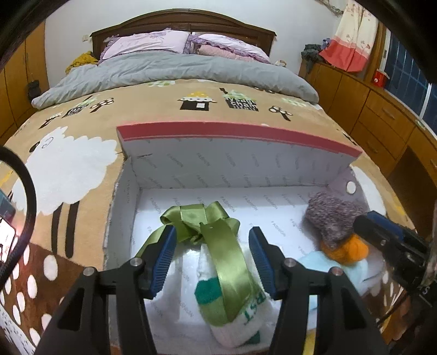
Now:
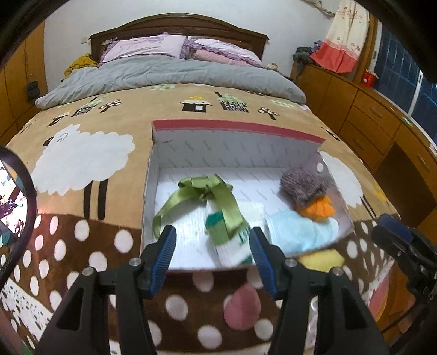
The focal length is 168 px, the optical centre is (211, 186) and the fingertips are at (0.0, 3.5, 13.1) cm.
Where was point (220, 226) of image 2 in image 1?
[217, 306]
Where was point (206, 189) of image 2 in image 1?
[199, 229]
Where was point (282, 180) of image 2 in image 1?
[308, 209]
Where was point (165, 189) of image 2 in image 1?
[145, 221]
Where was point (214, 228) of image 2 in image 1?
[208, 308]
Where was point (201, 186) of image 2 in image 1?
[193, 221]
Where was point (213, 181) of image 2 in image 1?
[211, 213]
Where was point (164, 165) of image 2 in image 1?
[146, 185]
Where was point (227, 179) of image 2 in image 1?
[232, 206]
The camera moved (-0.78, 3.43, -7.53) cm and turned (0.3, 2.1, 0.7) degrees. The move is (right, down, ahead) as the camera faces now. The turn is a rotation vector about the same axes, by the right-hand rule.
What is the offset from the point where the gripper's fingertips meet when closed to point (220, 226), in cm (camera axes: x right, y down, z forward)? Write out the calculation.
Match in image 1: (217, 306)
Lens distortion: too large to triangulate
Estimated depth ≈ 15.7 cm
Right of the camera = (x - centre x) · depth / focal length = (220 - 211) · 15.7 / 168 = 0.8 cm
Down from the camera = (y - centre y) · depth / focal length = (226 - 186) · 15.7 / 168 = 3.7 cm
From the fingertips = (right, down, depth) - fingertips = (0.8, 3.7, 15.7) - (0.0, 3.5, 13.1) = (0.8, 0.2, 2.6) cm
Between the fingers? no
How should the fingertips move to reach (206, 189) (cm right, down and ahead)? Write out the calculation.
Match in image 1: (199, 229)
Lens distortion: small
With the camera's turn undone = (199, 229) rotated by (-0.3, -2.1, -0.7) degrees = (193, 230)
Parallax in y = 230 - 189 = 41 px
Pixels from centre = 230 - 186 = 44 px
Depth = (focal length · move down - pixels from centre · move ahead) / parallax = (168 · 3.43 - 44 · (-7.53)) / 41 = (576.24 - (-331.32)) / 41 = 907.56 / 41 = 22.1 cm
Right of the camera = (x - centre x) · depth / focal length = (206 - 211) · 22.1 / 168 = -0.7 cm
Down from the camera = (y - centre y) · depth / focal length = (189 - 186) · 22.1 / 168 = 0.4 cm
From the fingertips = (right, down, depth) - fingertips = (-0.7, 0.4, 22.1) - (0.0, 3.5, 13.1) = (-0.7, -3.1, 9.0) cm
Between the fingers? no
